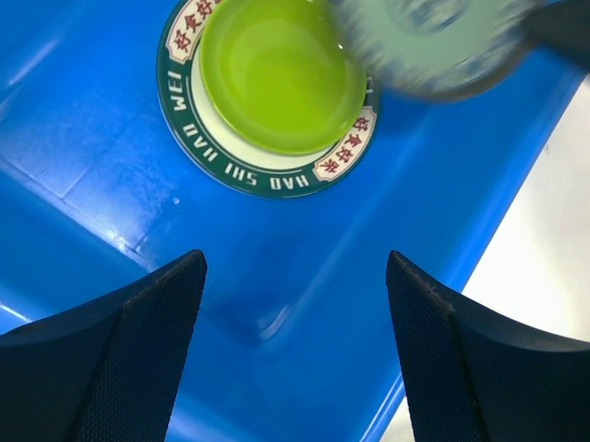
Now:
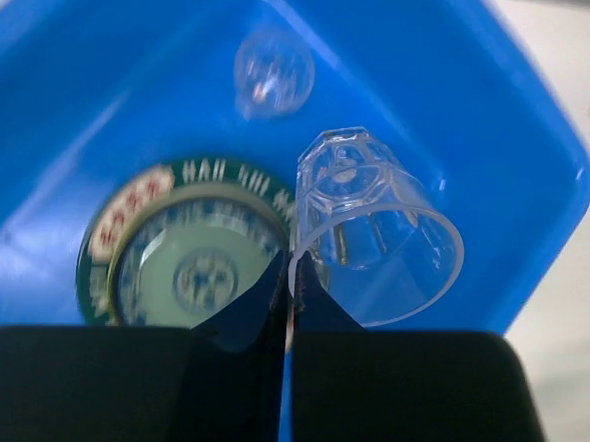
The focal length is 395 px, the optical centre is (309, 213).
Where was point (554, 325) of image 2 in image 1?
[585, 180]
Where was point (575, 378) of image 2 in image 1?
out of view
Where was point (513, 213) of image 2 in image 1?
hidden
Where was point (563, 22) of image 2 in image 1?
out of view
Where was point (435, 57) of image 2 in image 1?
out of view
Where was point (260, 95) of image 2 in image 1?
out of view
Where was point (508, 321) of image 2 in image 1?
[571, 88]
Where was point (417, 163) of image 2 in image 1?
hidden
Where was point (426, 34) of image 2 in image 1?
out of view
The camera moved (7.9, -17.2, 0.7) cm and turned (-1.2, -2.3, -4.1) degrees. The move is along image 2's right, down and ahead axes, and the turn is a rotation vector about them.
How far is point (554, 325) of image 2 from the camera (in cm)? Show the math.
Match in image 1: (585, 180)
Lens distortion: small
Without the rotation = (585, 180) rotated by (1.2, 2.3, 4.1) degrees = (612, 192)
Shift in y = 192 - 325 = -133 px
Pixels from centre = 192 - 213 = -21 px
Depth = (focal length * move down - pixels from centre * move ahead) / shift = (395 * (-17.2) - (-21) * 0.7) / (-133) = (-6794 - (-14.7)) / (-133) = -6779.3 / (-133) = 51.0 cm
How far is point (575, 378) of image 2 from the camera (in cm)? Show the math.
Match in image 1: out of view, so can't triangulate
Depth by eye: about 51.4 cm
